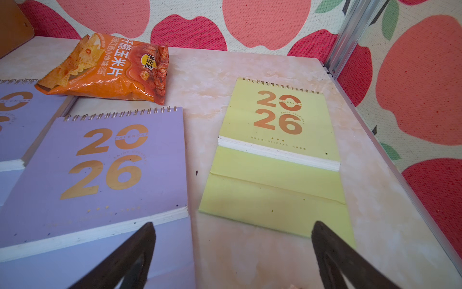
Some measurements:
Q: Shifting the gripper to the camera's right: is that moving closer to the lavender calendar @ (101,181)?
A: no
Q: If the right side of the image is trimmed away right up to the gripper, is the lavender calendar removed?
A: no
